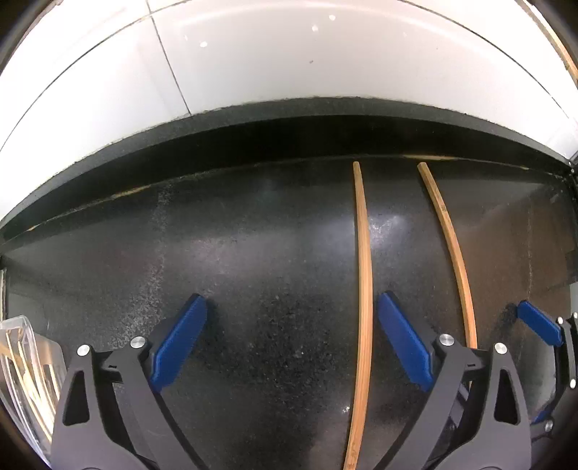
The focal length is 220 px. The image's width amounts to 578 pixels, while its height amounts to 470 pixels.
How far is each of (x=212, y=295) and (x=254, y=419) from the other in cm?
7.5

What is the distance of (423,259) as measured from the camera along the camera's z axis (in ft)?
0.40

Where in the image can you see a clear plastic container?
(25, 365)

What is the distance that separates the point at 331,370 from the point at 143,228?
0.489 feet

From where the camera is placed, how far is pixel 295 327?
0.11 meters

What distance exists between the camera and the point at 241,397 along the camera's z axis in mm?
94

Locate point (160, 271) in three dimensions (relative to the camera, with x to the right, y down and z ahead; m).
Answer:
(-0.080, 0.023, 0.121)

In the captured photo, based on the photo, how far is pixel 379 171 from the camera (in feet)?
0.47

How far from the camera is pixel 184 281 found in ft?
0.39

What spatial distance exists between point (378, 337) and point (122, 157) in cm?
19.3

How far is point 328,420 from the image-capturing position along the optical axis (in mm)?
88

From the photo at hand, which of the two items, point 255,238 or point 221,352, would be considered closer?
point 221,352

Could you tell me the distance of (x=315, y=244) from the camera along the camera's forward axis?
0.13m

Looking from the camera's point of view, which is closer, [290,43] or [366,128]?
[290,43]

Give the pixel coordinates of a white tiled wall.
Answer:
[289, 54]

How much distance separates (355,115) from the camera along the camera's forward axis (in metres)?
0.11

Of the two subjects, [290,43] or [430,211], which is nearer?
[290,43]

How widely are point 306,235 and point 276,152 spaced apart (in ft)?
0.19

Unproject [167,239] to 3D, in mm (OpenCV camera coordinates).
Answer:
(-78, 3, 129)
